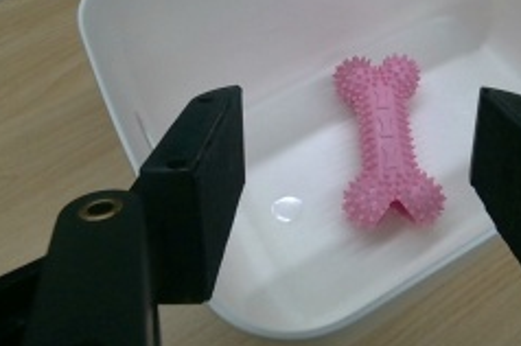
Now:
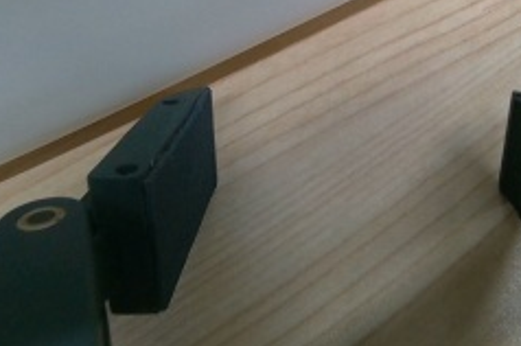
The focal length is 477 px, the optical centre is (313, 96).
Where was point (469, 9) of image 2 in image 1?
out of view
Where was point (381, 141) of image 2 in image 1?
[505, 307]
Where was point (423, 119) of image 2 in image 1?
out of view
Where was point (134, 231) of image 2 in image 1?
on the gripper
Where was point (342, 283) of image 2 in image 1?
out of view
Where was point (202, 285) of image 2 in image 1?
out of view
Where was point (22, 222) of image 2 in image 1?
on the gripper
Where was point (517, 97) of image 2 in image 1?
on the gripper
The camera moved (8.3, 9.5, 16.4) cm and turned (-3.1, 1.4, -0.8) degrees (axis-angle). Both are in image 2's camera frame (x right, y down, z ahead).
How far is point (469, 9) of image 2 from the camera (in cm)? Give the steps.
In image 1: out of view, so can't triangulate
Depth ≈ 13.0 cm
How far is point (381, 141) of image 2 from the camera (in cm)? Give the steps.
In image 1: (505, 307)
Lens distortion: small
Corrected for the turn = (505, 307) rotated by (3.1, -1.4, 0.8) degrees = (485, 278)
Shift in y = 278 - 141 = 137 px
Pixels from centre = 278 - 96 = 182 px
Depth = (focal length × move down - pixels from centre × move ahead) / shift = (477 × 9.5 - 182 × 16.4) / 137 = (4531.5 - 2984.8) / 137 = 1546.7 / 137 = 11.3 cm
